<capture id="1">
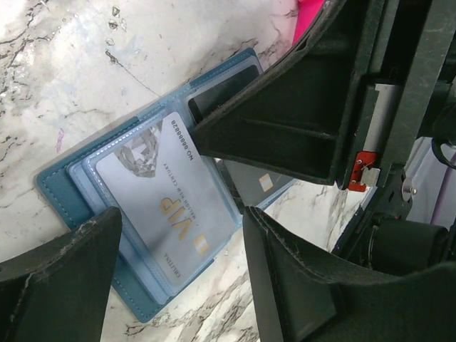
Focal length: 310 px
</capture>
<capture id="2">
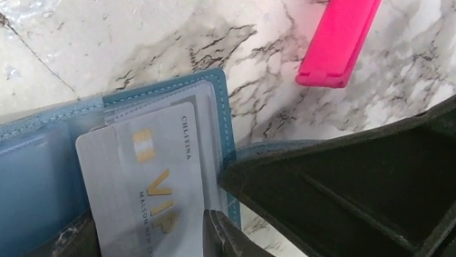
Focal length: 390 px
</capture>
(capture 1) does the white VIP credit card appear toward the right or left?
left
